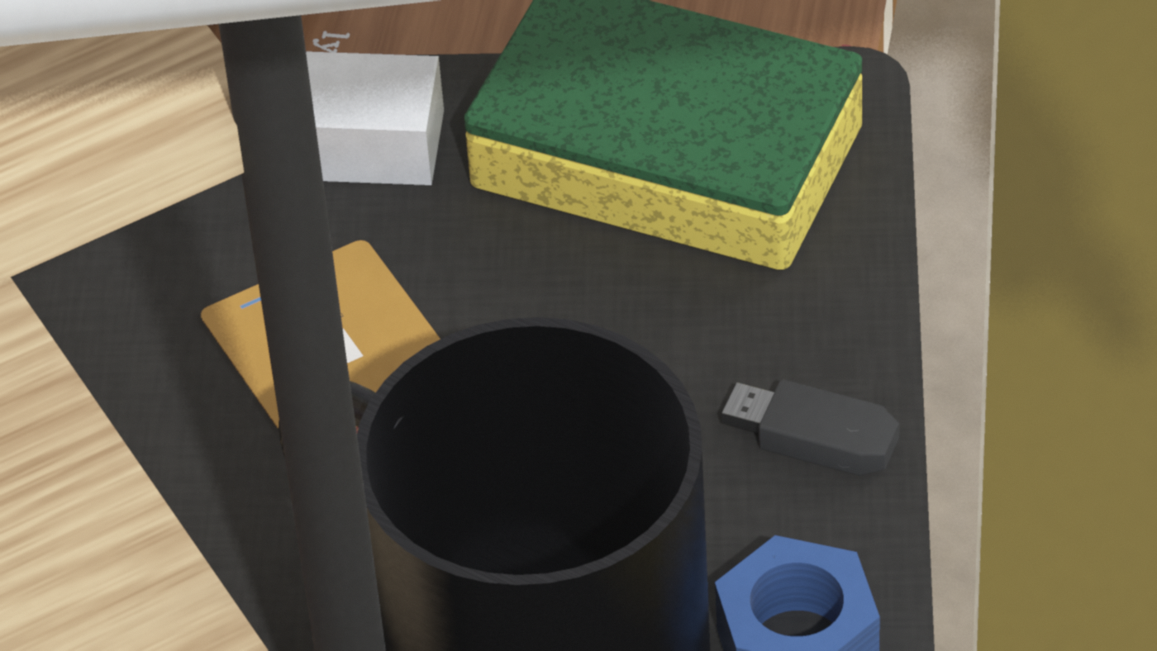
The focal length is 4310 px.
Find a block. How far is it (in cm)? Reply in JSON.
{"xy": [377, 116], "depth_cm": 124.4}
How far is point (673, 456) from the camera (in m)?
1.10
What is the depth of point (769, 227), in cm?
121.4
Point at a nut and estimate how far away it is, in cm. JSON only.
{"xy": [797, 587], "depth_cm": 114.0}
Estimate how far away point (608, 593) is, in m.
1.05
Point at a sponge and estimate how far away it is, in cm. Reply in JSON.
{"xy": [667, 124], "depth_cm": 122.8}
